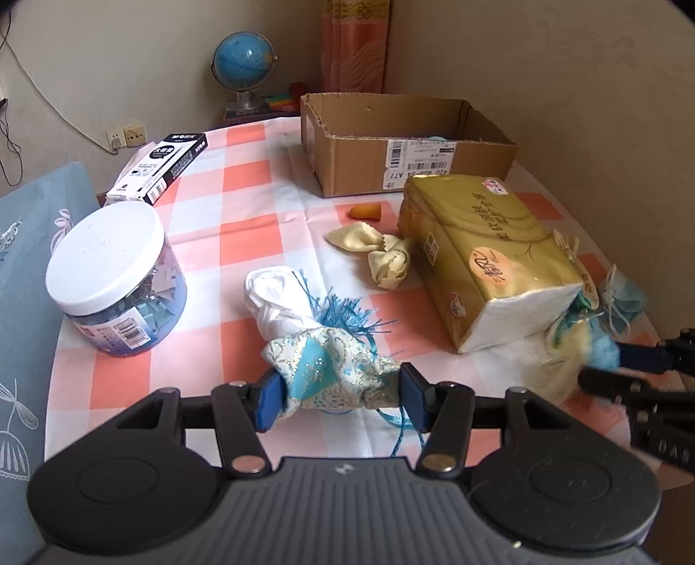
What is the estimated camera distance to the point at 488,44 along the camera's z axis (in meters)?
0.38

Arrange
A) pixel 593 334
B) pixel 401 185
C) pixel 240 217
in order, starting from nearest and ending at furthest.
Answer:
1. pixel 593 334
2. pixel 240 217
3. pixel 401 185

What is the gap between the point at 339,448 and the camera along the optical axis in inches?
6.72

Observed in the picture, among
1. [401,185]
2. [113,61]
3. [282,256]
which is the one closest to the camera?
[282,256]

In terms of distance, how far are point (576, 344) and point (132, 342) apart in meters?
0.31

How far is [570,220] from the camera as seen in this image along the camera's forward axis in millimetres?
330

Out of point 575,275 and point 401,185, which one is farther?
point 401,185

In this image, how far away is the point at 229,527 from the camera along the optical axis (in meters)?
0.04

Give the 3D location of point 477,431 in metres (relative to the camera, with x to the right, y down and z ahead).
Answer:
(0.083, 0.087, 0.177)

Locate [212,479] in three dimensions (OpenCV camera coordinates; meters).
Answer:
(-0.026, 0.037, 0.053)

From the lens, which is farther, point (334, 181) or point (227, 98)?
point (227, 98)

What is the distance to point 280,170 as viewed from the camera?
1.145ft

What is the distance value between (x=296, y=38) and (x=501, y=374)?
124.4 cm

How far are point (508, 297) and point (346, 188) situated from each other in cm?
19.6

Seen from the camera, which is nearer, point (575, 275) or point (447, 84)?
point (575, 275)

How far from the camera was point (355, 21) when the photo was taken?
60.3cm

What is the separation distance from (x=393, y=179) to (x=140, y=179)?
28.9cm

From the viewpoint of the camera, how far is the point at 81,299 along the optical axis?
5.76 inches

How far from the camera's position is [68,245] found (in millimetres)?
171

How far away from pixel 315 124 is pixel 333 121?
9.7 cm

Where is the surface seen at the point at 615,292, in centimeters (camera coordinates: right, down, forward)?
(24.4, 0.0, 21.4)

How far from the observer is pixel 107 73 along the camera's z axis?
736 mm

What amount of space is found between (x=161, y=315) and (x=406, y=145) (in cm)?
25.4
